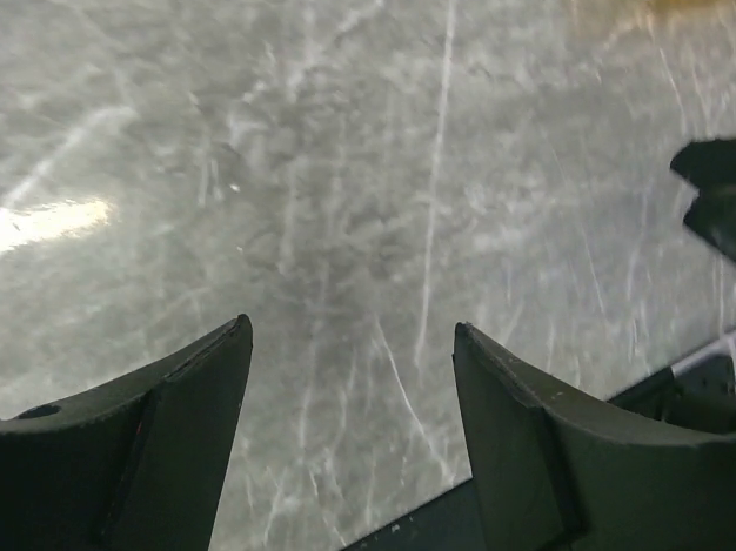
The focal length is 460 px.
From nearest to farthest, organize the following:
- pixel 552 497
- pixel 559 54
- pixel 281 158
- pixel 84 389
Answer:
1. pixel 552 497
2. pixel 84 389
3. pixel 281 158
4. pixel 559 54

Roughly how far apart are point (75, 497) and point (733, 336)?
0.61 m

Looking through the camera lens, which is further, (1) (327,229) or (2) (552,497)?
(1) (327,229)

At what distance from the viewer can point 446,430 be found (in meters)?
0.35

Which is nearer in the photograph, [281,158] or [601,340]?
[281,158]

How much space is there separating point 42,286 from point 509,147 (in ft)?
1.08

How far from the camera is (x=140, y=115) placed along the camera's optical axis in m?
0.26

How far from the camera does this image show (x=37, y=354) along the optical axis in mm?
244

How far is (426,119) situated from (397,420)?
0.22m

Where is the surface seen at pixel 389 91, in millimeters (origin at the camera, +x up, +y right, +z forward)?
(129, 15, 321)

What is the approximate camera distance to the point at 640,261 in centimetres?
42.8

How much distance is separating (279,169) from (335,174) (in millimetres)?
38

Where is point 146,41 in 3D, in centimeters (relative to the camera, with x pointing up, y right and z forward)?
(13.3, -12.6, 26.0)

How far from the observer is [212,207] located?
27.7cm

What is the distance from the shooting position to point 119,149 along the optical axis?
0.26 meters

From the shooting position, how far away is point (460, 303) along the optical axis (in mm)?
350

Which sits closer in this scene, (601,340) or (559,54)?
(559,54)

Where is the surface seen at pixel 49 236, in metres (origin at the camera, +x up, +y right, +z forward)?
(0.021, -0.170, 0.245)

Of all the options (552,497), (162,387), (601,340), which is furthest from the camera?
(601,340)

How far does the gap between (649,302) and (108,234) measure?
1.488 feet

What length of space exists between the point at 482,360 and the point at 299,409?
0.702ft

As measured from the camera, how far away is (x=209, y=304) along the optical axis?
278 millimetres

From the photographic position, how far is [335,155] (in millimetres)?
307
